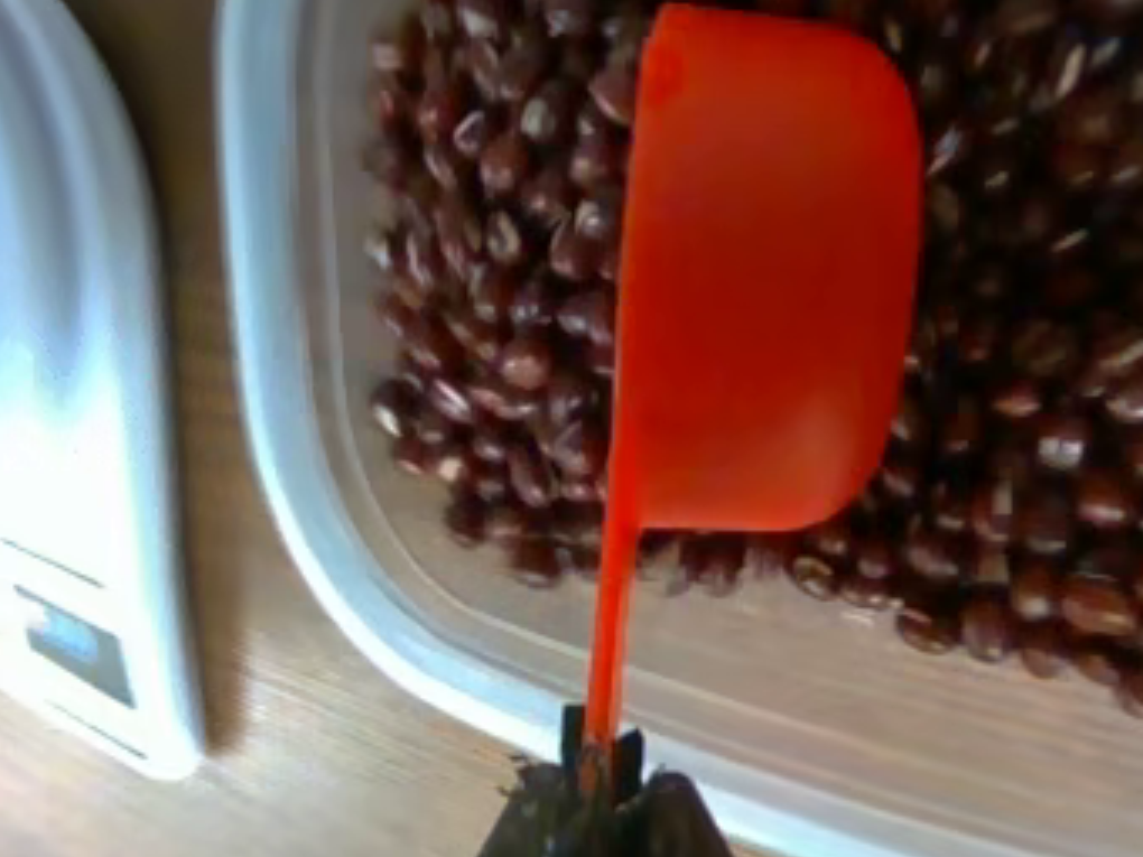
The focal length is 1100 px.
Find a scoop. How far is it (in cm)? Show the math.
Pixel: (774, 159)
Opposite edges: (617, 380), (892, 401)
Apparent span = √((892 - 617)² + (401 - 380)²) = 276 px
Physical span ≈ 2.7 cm
Depth = focal length · physical span / apparent span = 1100 · 2.7 / 276 = 10.8 cm
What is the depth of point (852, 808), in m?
0.190
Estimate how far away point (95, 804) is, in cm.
36.0
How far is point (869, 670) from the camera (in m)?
0.184
